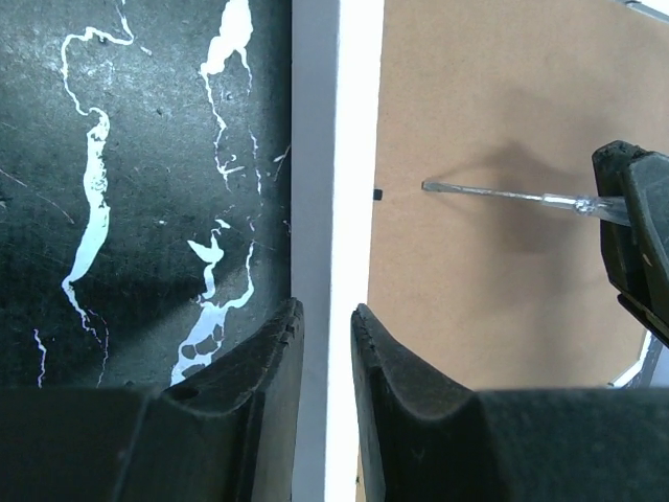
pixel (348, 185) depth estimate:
152mm
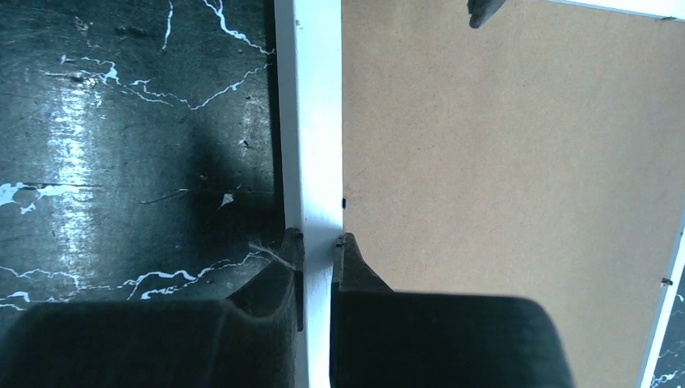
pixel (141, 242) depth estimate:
139mm
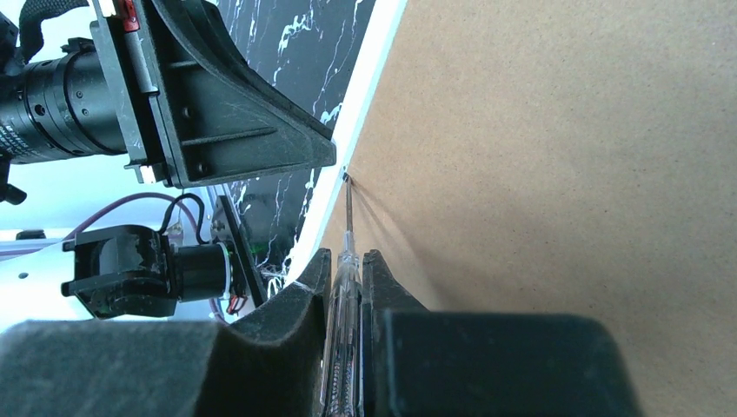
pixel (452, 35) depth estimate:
148mm
